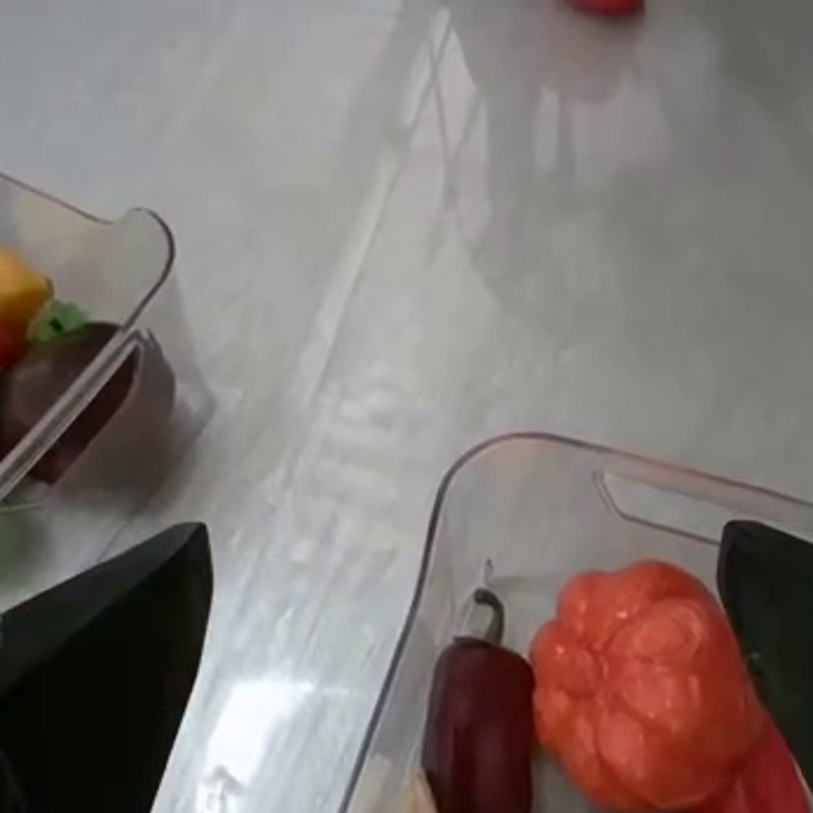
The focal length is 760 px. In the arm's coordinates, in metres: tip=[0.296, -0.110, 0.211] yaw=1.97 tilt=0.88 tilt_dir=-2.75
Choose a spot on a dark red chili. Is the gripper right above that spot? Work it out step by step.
Dark red chili: at (476, 732)
Going straight down, the gripper lands at: (423, 753)
Error right in the picture ≈ 0.019 m
Error up in the picture ≈ 0.005 m
Picture right, in the arm's axes = (cos(yaw), sin(yaw)) = (cos(1.97), sin(1.97)) = (-0.389, 0.921)
Picture up, in the arm's axes = (-sin(yaw), cos(yaw)) = (-0.921, -0.389)
Move = error right × picture right + error up × picture up = 0.019 × (-0.389, 0.921) + 0.005 × (-0.921, -0.389) = (-0.012, 0.016) m
New position = tip + move = (0.296, -0.110) + (-0.012, 0.016) = (0.284, -0.094) m
Distance to move = √((-0.012)² + 0.016²) = 0.02000 m
Lined up (within 0.02 m)? 0.02000 ≥ 0.02, so no
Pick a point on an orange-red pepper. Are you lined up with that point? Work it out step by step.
Orange-red pepper: at (643, 680)
Going straight down, the gripper lands at: (423, 753)
Error right in the picture ≈ 0.065 m
Error up in the picture ≈ 0.010 m
Picture right, in the arm's axes = (cos(yaw), sin(yaw)) = (cos(1.97), sin(1.97)) = (-0.389, 0.921)
Picture up, in the arm's axes = (-sin(yaw), cos(yaw)) = (-0.921, -0.389)
Move = error right × picture right + error up × picture up = 0.065 × (-0.389, 0.921) + 0.010 × (-0.921, -0.389) = (-0.034, 0.056) m
New position = tip + move = (0.296, -0.110) + (-0.034, 0.056) = (0.262, -0.054) m
Distance to move = √((-0.034)² + 0.056²) = 0.066 m
Lined up (within 0.02 m)? 0.066 ≥ 0.02, so no
